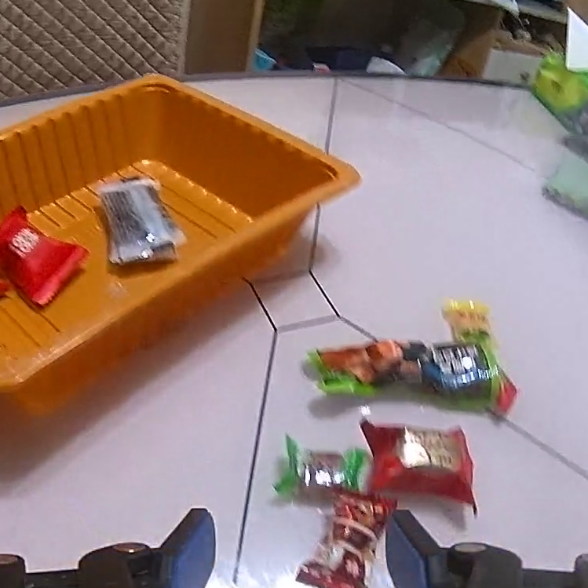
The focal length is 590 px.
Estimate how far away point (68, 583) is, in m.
0.089
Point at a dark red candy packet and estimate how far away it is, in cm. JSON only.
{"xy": [425, 462], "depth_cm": 28.0}
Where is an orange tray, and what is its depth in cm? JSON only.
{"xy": [241, 184], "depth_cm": 41.8}
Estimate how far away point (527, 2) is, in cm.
113.9
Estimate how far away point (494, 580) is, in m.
0.089
